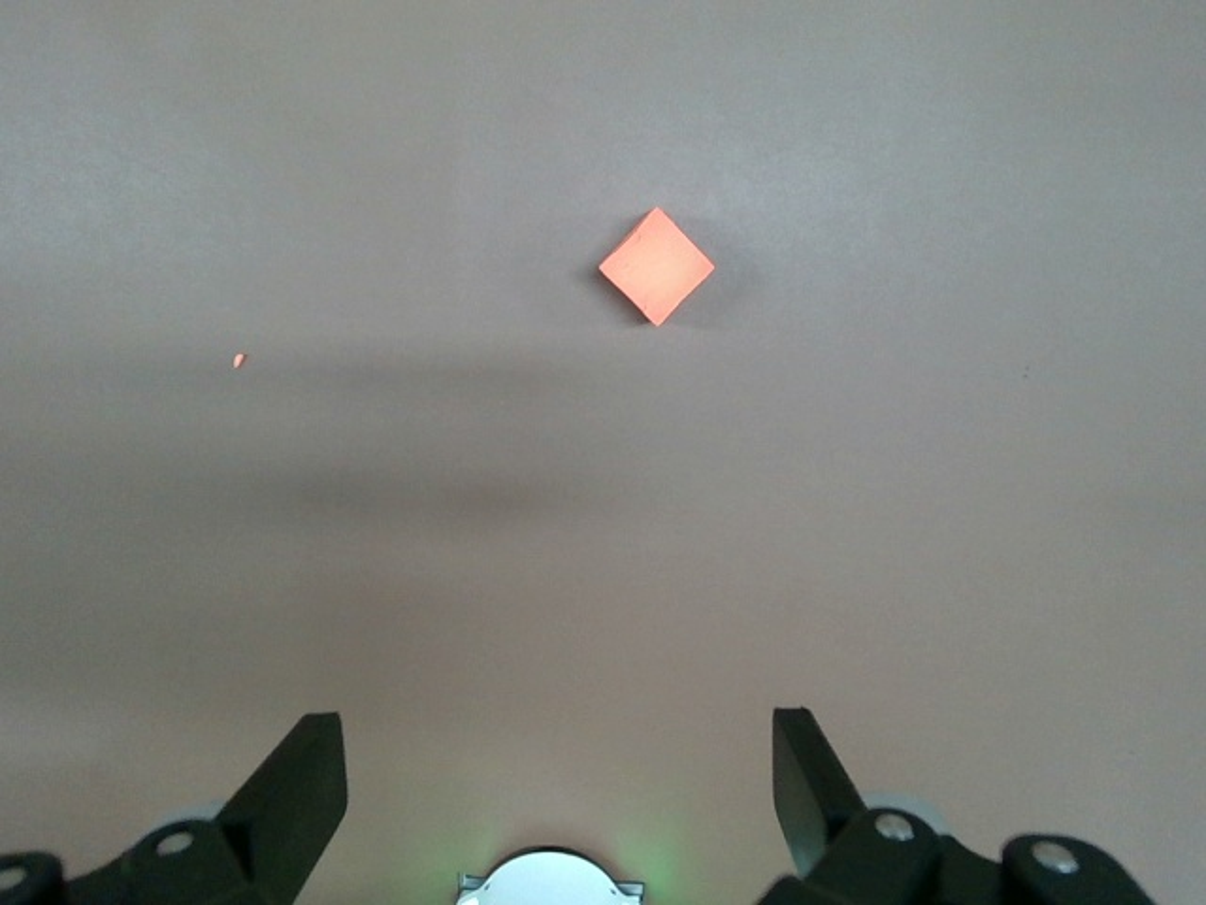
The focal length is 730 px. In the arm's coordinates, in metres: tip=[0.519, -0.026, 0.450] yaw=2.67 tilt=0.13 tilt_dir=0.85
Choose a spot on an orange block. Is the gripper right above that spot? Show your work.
Orange block: pixel (654, 264)
Going straight down, the gripper lands at: (605, 396)
Error right in the image ≈ 0.038 m
Error up in the image ≈ 0.105 m
Image right, in the arm's axes = (cos(yaw), sin(yaw)) = (cos(2.67), sin(2.67)) = (-0.891, 0.454)
Image up, in the arm's axes = (-sin(yaw), cos(yaw)) = (-0.454, -0.891)
Move = error right * image right + error up * image up = 0.038 * (-0.891, 0.454) + 0.105 * (-0.454, -0.891) = (-0.082, -0.076) m
Target = tip + move = (0.519, -0.026) + (-0.082, -0.076) = (0.437, -0.102) m
Length of the move = sqrt((-0.082)^2 + (-0.076)^2) = 0.112 m
Lined up (within 0.02 m)? 0.112 >= 0.02, so no
